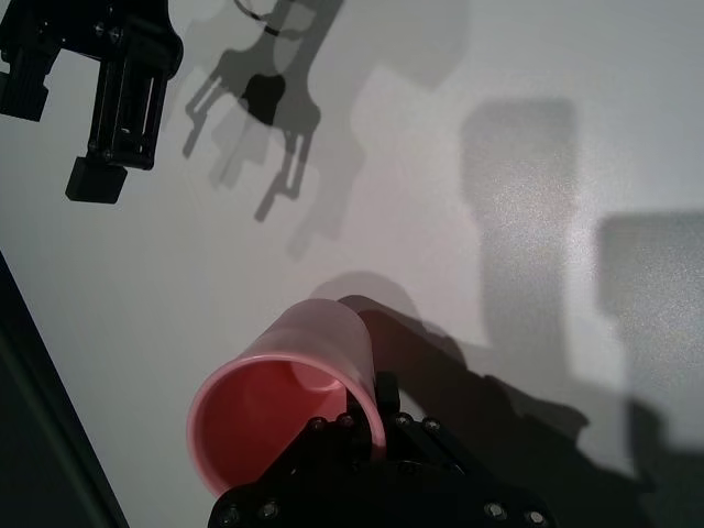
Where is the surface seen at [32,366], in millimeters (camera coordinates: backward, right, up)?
(-733, -542, -178)

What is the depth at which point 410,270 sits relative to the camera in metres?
0.233

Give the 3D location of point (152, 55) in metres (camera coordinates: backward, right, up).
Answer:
(-0.164, -0.075, 0.080)

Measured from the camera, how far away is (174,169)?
32.0cm

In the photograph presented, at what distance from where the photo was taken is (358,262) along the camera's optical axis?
0.816 feet

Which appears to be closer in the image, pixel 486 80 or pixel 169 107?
pixel 486 80

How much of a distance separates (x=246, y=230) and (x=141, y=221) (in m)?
0.111

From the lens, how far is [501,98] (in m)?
0.206

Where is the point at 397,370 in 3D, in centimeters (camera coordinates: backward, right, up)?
(-24.0, 2.8, -6.0)

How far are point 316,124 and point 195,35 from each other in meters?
0.127

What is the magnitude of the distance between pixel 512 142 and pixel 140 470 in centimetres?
37.8

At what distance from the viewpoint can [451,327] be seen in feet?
0.735

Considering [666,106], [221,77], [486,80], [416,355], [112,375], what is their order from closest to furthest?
1. [666,106]
2. [486,80]
3. [416,355]
4. [221,77]
5. [112,375]

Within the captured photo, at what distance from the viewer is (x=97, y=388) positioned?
0.385 m

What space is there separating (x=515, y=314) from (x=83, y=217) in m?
0.367

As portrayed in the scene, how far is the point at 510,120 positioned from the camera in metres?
0.204

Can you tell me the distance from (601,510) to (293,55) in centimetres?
29.1

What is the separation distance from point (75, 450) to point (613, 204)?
0.790m

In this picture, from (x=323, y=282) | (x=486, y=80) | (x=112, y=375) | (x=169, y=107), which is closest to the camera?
(x=486, y=80)

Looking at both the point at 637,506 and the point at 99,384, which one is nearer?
the point at 637,506

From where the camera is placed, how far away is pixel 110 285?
0.366 m

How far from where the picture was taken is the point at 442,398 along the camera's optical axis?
22.8cm

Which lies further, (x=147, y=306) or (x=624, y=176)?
(x=147, y=306)
